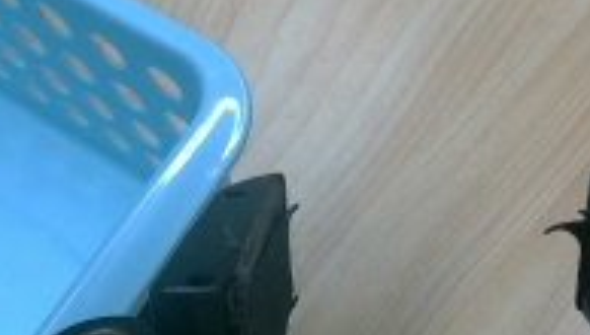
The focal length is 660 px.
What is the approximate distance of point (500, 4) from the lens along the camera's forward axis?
23.6 cm

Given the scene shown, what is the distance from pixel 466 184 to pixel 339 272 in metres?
0.050

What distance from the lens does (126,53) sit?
0.471 feet

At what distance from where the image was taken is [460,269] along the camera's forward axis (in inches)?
7.52

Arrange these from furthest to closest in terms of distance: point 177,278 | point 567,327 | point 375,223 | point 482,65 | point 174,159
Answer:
1. point 482,65
2. point 375,223
3. point 567,327
4. point 174,159
5. point 177,278

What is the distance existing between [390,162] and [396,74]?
3.4cm

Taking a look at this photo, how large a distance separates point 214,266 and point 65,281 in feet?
0.429

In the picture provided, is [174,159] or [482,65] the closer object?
[174,159]

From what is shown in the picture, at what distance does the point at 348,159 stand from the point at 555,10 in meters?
0.096

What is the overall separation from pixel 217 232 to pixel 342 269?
10.6cm

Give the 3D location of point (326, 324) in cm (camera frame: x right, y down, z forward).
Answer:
(0.9, 4.5, 18.7)

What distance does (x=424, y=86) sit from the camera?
8.74 inches

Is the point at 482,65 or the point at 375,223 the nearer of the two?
the point at 375,223

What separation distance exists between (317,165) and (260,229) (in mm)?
119

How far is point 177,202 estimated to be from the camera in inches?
4.56

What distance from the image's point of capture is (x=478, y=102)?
0.713ft

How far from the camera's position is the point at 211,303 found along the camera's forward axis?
0.078 metres

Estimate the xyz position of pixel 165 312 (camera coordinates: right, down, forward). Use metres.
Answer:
(-0.015, 0.017, 0.079)

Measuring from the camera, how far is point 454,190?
0.667ft

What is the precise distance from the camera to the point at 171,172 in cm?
11.9

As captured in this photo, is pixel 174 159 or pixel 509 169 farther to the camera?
pixel 509 169

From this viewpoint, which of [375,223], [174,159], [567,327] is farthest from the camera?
[375,223]

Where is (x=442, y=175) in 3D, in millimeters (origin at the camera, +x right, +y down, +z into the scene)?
(47, 2, 206)
